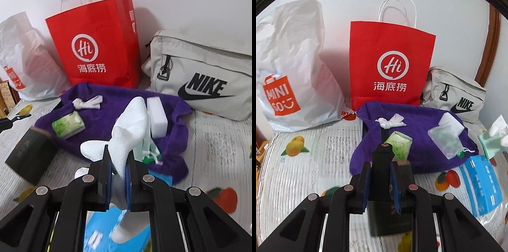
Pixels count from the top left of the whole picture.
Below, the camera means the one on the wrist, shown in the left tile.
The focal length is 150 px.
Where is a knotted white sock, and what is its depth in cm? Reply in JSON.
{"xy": [88, 103], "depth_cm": 41.9}
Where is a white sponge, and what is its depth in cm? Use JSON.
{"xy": [157, 116], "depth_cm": 29.3}
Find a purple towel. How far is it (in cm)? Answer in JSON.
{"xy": [105, 121], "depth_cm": 37.8}
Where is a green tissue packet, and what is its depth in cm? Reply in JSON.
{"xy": [68, 126], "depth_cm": 34.9}
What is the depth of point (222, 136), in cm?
28.0
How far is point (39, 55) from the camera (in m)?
0.422
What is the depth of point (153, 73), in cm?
39.1
